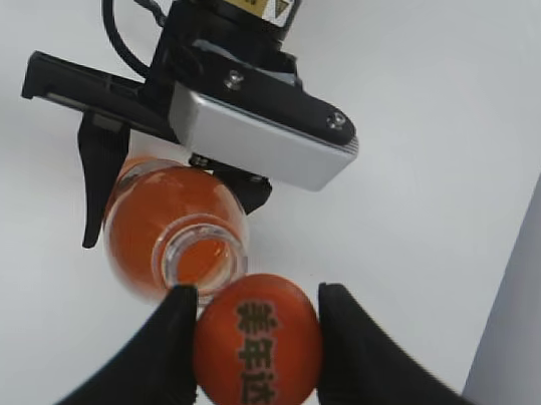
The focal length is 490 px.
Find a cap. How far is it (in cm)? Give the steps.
Position in the image: (257, 346)
Edges: (194, 347), (321, 347)
Span in pixels = 321 - 194 = 127 px
Real span ≈ 2.7 cm
Depth = focal length · real span / span in pixels = 490 · 2.7 / 127 = 10.4 cm
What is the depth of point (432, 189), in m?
0.477
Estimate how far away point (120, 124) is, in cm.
24.6
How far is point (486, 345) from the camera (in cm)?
63.8
